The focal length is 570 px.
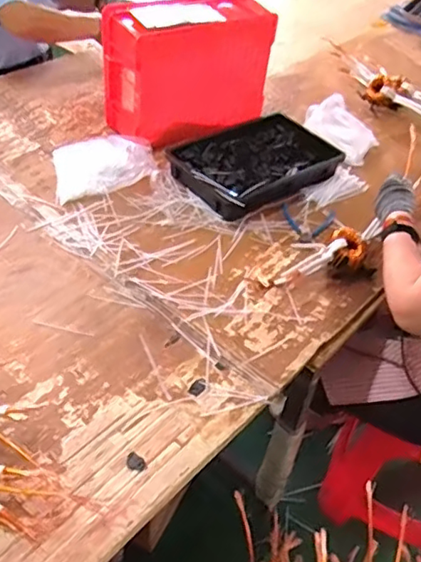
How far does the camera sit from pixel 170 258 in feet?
3.728

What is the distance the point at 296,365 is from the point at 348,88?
3.392 feet

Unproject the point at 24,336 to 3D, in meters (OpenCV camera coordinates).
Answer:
(-0.311, 0.092, 0.966)

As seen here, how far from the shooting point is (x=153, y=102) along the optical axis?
1311mm

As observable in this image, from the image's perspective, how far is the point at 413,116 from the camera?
5.080 ft

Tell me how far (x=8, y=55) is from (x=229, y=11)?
735 millimetres

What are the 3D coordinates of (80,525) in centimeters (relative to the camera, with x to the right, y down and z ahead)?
(-16.9, 31.9, 75.0)

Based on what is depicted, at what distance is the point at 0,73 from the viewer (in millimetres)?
1681

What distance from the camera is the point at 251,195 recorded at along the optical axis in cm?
123.9

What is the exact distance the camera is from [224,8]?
1.312 meters

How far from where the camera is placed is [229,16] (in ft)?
4.302

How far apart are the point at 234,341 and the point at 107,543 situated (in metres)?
0.388

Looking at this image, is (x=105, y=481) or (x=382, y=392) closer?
(x=105, y=481)

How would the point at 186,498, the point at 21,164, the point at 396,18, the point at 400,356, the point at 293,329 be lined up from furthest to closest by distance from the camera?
the point at 396,18 → the point at 186,498 → the point at 21,164 → the point at 400,356 → the point at 293,329

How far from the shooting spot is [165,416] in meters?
0.872

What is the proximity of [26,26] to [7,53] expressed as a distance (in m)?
0.176

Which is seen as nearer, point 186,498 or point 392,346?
point 392,346

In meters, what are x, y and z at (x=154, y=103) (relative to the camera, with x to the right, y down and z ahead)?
(-0.126, -0.406, 1.312)

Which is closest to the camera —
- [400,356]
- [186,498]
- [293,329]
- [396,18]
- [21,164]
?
[293,329]

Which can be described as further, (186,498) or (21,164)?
(186,498)

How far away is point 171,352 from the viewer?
0.958 meters

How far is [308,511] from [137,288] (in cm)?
87.4

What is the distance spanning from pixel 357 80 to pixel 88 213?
0.929m
